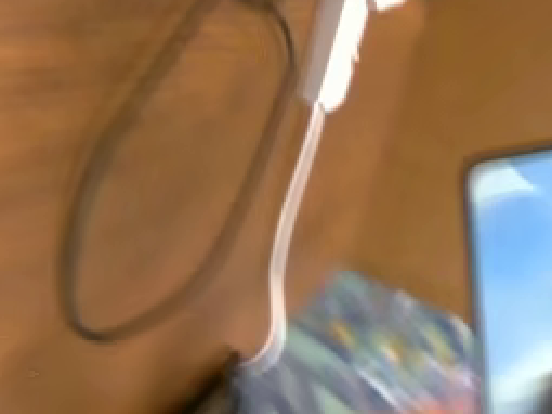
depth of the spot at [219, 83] About 49.5cm.
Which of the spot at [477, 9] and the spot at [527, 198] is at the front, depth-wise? The spot at [527, 198].
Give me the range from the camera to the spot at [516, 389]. About 30.1cm.
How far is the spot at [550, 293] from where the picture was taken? About 28.3cm.
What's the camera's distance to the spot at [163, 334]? About 57.5cm.
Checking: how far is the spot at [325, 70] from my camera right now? About 62.2cm.
